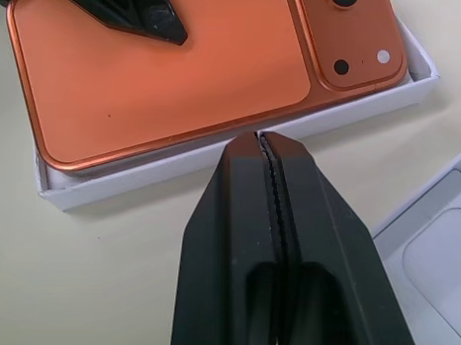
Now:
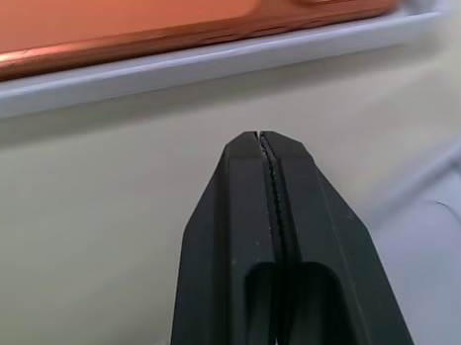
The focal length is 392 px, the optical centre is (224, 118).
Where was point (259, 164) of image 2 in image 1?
on the gripper
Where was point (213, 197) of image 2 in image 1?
on the gripper
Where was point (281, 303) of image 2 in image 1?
on the gripper
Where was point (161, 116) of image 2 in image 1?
hidden
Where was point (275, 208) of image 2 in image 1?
on the gripper
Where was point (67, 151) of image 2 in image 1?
[183, 202]
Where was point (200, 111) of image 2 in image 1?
hidden
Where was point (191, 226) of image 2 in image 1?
on the gripper
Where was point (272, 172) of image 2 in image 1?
on the gripper
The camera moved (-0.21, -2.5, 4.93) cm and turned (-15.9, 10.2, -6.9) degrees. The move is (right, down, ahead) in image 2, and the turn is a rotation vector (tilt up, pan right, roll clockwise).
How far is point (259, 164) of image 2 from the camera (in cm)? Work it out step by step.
Same point in image 1: it moves with the camera, so can't triangulate
Depth ≈ 7.7 cm
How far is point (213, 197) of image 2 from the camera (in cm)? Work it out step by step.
Same point in image 1: it moves with the camera, so can't triangulate
Depth ≈ 7.3 cm
